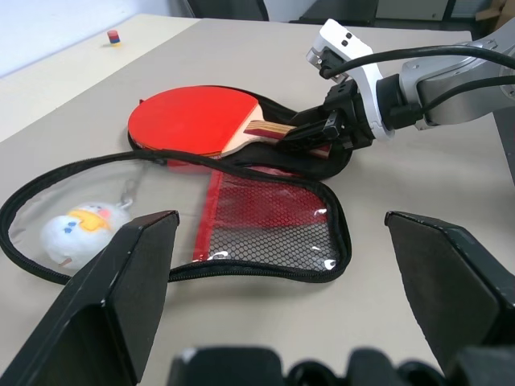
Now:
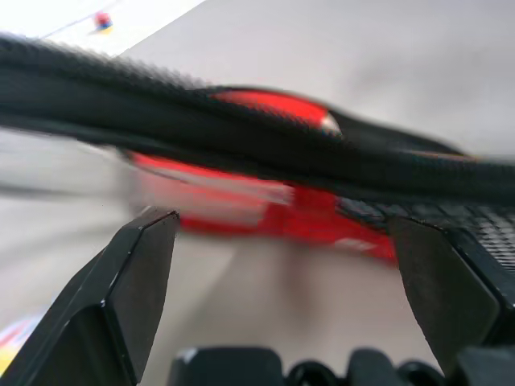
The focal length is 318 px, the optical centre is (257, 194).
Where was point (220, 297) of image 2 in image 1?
[198, 198]
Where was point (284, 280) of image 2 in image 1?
[235, 191]
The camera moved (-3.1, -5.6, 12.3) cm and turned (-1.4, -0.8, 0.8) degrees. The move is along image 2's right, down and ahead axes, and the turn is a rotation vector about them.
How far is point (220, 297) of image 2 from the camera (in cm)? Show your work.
Match in image 1: (198, 198)
Lens distortion: small
With the camera's turn undone = (198, 198) rotated by (1.4, 0.8, -0.8) degrees = (203, 191)
Shift in y = 191 - 297 = -106 px
Pixels from centre = 191 - 194 = -3 px
Depth = (focal length * move down - pixels from centre * move ahead) / shift = (318 * (-5.6) - (-3) * 12.3) / (-106) = (-1780.8 - (-36.9)) / (-106) = -1743.9 / (-106) = 16.5 cm
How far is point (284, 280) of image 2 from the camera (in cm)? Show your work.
Match in image 1: (235, 191)
Lens distortion: small
With the camera's turn undone = (235, 191) rotated by (1.4, 0.8, -0.8) degrees = (239, 184)
Shift in y = 184 - 280 = -96 px
Pixels from centre = 184 - 194 = -10 px
Depth = (focal length * move down - pixels from centre * move ahead) / shift = (318 * (-5.6) - (-10) * 12.3) / (-96) = (-1780.8 - (-123)) / (-96) = -1657.8 / (-96) = 17.3 cm
